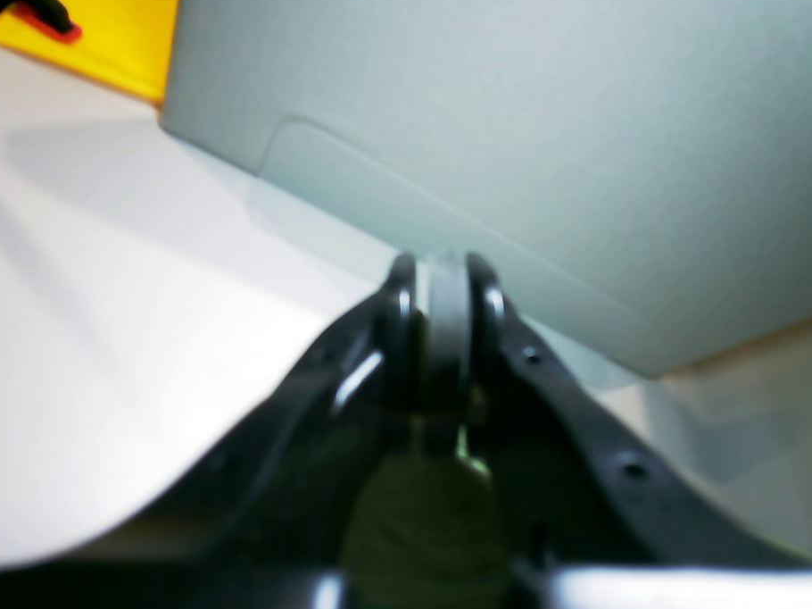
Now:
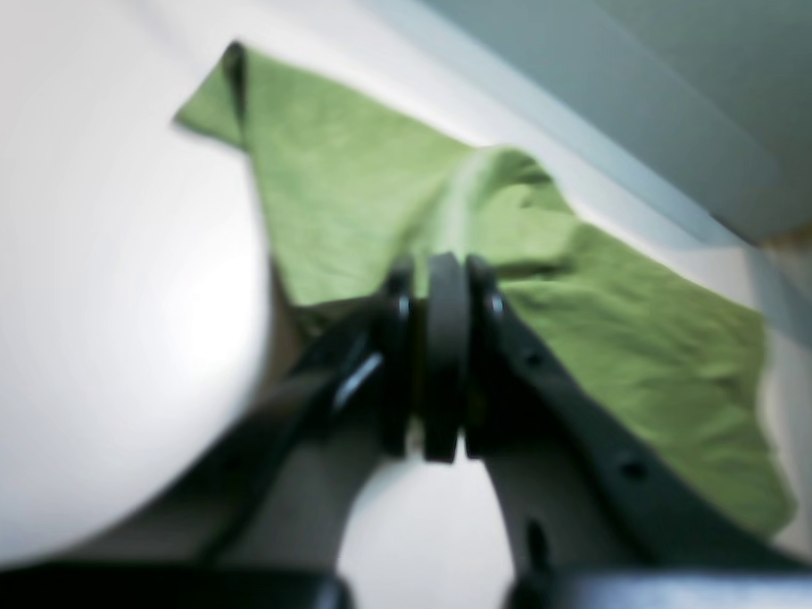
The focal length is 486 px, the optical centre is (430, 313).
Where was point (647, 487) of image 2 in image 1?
on the gripper
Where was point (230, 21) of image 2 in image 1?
[116, 257]
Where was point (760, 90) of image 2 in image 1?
[620, 266]
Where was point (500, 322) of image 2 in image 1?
on the gripper
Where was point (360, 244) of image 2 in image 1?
hidden
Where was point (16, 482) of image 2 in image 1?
out of view
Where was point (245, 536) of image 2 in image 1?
on the gripper
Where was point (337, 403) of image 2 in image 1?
on the gripper
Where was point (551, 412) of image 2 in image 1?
on the gripper
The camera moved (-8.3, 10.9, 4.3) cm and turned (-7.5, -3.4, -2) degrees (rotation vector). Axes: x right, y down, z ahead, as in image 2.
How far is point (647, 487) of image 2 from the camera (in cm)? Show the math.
In image 1: it moves with the camera, so can't triangulate
Depth ≈ 5.9 cm
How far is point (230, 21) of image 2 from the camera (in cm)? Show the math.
In image 1: (116, 257)
Lens distortion: small
Without the rotation = (116, 257) rotated by (7.5, 3.4, 2) degrees = (151, 184)
Parallax in y = 184 - 21 = 163 px
Pixels from centre = 184 - 313 = -129 px
Depth = (focal length × move down - pixels from centre × move ahead) / parallax = (486 × 10.9 - (-129) × 4.3) / 163 = (5297.4 - (-554.7)) / 163 = 5852.1 / 163 = 35.9 cm
